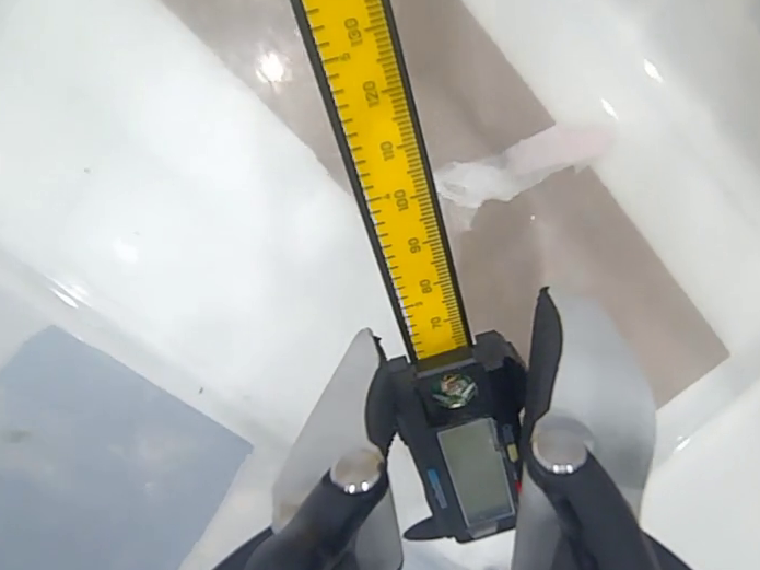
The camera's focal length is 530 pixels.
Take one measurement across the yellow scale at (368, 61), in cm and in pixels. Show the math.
Physical span ≈ 1.5 cm
Endpoints: (317, 77), (399, 52)
Span in the image = √((399 − 317)² + (77 − 52)²) = 86 px
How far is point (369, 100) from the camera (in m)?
0.096
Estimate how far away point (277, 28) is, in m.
0.137
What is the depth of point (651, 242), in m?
0.161
